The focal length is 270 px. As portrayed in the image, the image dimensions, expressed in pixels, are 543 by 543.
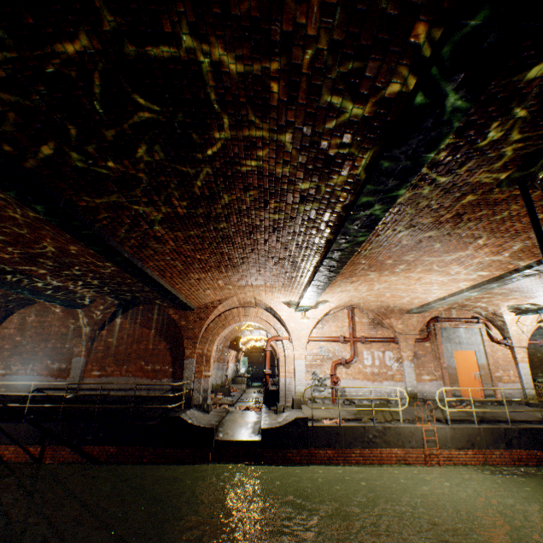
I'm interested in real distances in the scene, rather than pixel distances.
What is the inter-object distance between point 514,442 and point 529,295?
539 cm

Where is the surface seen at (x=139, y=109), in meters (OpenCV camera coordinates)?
(-1.50, -1.83, 3.10)

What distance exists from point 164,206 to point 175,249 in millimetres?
1868

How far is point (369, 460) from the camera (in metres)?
9.55

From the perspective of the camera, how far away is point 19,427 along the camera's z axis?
9.59 metres

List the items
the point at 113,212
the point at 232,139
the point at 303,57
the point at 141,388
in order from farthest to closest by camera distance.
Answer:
the point at 141,388
the point at 113,212
the point at 232,139
the point at 303,57

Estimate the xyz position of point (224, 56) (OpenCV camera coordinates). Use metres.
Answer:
(-0.44, -2.01, 2.55)

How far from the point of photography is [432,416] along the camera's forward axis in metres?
11.1

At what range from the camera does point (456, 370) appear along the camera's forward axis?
41.5ft

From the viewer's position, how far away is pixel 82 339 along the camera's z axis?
1253 centimetres

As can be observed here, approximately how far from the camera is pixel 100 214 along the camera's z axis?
15.7 feet

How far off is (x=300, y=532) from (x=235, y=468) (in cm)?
279

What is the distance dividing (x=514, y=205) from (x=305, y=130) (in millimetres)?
4267

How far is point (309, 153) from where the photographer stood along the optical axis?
3.50 metres

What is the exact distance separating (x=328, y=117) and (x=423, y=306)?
1014 cm

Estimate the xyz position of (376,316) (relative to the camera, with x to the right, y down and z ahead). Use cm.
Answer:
(514, 221, 1344)

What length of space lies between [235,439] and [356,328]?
720cm

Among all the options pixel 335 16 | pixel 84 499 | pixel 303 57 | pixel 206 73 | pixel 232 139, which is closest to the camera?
pixel 335 16

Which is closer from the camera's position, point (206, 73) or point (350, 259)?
point (206, 73)

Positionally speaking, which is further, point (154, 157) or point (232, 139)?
point (154, 157)

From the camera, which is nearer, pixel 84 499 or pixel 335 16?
pixel 335 16

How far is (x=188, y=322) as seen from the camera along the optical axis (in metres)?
12.5

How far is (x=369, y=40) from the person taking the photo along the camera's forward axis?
2223mm
